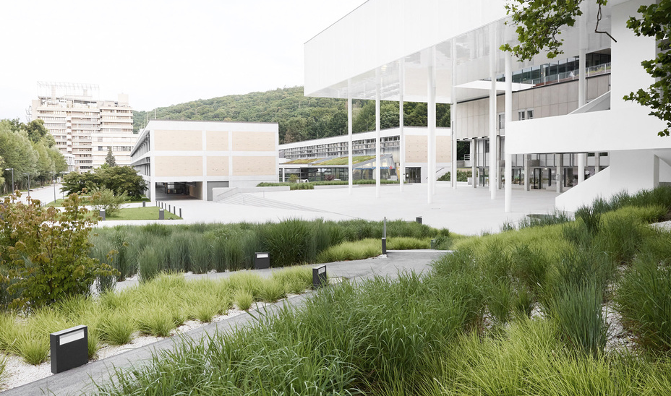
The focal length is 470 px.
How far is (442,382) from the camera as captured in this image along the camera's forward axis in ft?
9.82

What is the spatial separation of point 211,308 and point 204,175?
42120 mm

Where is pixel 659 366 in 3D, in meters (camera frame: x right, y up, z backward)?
(2.00, -1.04, -2.90)

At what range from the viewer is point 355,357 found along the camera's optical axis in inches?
131

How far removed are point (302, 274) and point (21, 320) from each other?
386 centimetres

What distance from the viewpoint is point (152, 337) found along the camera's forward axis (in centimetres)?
525

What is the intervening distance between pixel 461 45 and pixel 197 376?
69.6ft

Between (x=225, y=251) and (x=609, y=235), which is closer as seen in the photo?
(x=609, y=235)

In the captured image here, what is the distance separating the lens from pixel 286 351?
3119 mm

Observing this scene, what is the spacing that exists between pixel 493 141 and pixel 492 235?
19473mm

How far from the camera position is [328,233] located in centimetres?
1218

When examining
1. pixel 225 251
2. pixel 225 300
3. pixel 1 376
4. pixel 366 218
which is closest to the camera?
pixel 1 376

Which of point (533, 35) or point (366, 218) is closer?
point (533, 35)

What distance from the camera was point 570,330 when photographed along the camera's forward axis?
3233 mm

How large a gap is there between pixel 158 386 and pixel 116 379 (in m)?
1.30

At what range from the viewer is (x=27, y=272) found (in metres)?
6.24

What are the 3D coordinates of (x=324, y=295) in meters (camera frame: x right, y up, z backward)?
(-0.11, -0.92, -4.42)

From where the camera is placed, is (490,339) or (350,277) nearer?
(490,339)

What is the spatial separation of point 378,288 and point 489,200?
2379 centimetres

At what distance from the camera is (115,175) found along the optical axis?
48.8m

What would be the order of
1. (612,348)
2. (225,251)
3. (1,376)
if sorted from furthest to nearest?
(225,251) > (1,376) > (612,348)

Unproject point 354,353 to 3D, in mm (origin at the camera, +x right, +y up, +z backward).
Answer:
(136, -1110, -3341)

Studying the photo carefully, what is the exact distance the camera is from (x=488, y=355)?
10.0 feet
